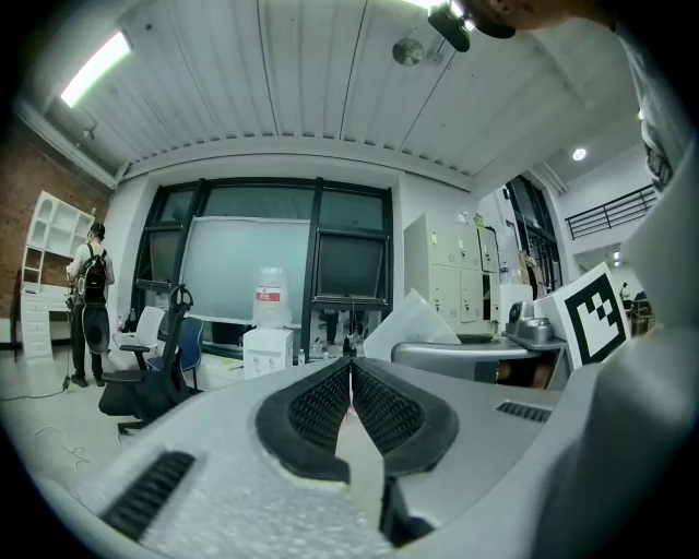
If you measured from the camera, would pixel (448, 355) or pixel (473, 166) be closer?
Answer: pixel (448, 355)
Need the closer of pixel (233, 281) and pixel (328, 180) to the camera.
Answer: pixel (233, 281)
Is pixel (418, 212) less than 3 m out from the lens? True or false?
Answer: true
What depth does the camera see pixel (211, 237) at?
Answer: roughly 1.69 m
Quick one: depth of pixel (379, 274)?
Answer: roughly 2.06 m
